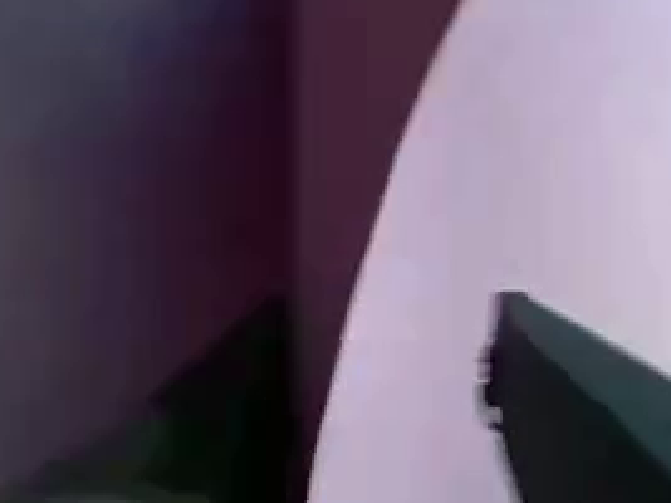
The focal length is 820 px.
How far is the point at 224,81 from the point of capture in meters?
0.14

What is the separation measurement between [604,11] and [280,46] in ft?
0.36

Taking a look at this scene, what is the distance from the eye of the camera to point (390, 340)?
0.15m

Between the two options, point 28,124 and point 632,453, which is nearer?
point 632,453

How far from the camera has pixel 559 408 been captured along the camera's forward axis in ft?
0.28

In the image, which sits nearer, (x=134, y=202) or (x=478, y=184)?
(x=134, y=202)

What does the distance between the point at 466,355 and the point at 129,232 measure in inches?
2.71

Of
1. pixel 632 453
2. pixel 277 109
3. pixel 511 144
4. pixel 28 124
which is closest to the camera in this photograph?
pixel 632 453

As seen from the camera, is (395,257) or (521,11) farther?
(521,11)

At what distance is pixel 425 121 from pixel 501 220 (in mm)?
26

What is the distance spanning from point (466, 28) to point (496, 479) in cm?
9.5

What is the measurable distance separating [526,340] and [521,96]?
0.350 ft

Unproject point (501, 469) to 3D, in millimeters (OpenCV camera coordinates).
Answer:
(31, 40, 154)

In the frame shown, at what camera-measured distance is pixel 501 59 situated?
0.606 feet

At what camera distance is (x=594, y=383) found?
0.08m

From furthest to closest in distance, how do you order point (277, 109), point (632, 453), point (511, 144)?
1. point (511, 144)
2. point (277, 109)
3. point (632, 453)

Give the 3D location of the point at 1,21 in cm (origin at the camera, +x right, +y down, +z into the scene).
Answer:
(-5.0, -3.4, 11.7)

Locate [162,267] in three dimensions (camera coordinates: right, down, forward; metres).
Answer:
(-0.026, 0.002, 0.124)

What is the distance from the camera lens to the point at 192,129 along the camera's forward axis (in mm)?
132

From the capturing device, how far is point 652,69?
0.726 feet

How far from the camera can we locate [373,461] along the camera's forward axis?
0.451 feet

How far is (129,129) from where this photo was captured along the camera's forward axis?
0.412 feet
